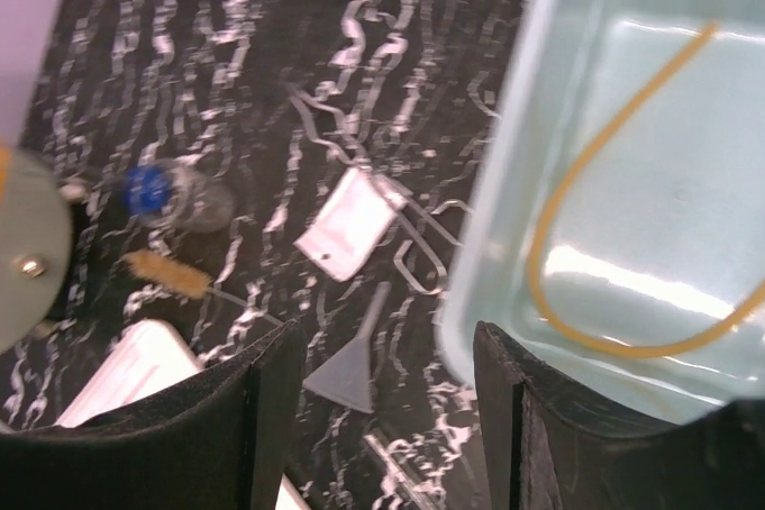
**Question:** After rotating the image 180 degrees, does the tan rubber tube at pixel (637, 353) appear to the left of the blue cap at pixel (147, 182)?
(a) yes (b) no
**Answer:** a

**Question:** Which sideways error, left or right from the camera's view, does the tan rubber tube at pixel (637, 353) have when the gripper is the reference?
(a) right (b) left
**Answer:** a

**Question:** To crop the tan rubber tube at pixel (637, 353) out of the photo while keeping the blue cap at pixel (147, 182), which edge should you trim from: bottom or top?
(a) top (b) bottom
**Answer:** b

